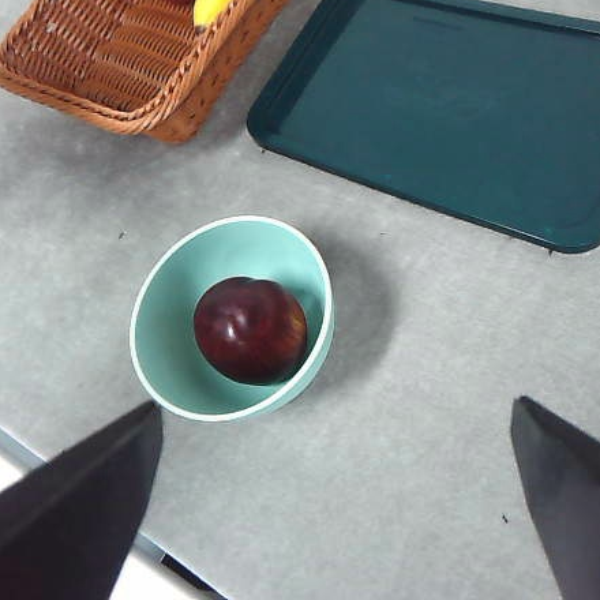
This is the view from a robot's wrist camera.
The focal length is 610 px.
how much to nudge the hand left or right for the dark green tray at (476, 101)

Right: 94 millimetres

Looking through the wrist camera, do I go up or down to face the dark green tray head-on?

Up

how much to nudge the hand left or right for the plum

Left: 46 millimetres

